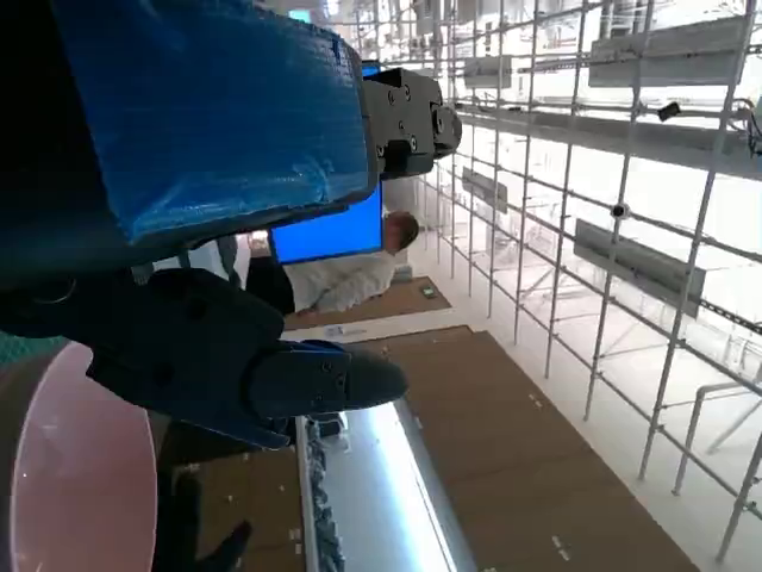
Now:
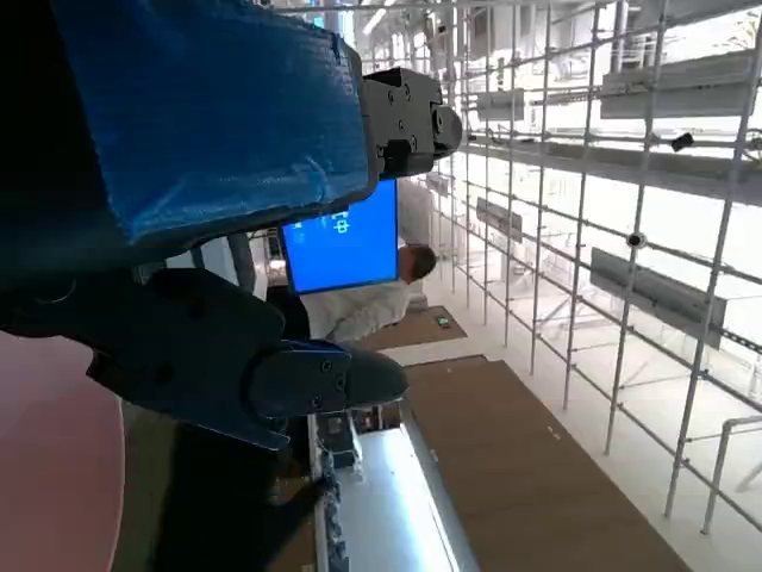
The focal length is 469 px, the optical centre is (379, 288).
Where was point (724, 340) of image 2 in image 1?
[702, 309]
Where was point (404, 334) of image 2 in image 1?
[388, 304]
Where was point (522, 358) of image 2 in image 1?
[505, 328]
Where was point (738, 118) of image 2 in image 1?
[725, 87]
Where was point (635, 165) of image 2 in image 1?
[621, 135]
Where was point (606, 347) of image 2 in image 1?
[588, 317]
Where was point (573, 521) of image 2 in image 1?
[552, 484]
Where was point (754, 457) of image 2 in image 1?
[725, 421]
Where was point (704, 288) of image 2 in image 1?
[684, 259]
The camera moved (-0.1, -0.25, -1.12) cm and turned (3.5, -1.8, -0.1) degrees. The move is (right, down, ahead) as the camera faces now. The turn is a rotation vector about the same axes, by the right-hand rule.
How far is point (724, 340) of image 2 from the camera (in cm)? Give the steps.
Match in image 1: (702, 309)
Lens distortion: small
Without the rotation = (702, 309) rotated by (-3.5, 1.8, 0.1) degrees = (726, 339)
Shift in x = 726 - 724 = 2 px, too small to triangulate
Depth: about 223.5 cm
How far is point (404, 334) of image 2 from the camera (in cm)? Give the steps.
Match in image 1: (388, 304)
Lens distortion: small
Without the rotation = (388, 304) rotated by (-3.5, 1.8, 0.1) degrees = (403, 333)
Shift in x = 403 - 404 = -1 px, too small to triangulate
Depth: about 398.7 cm
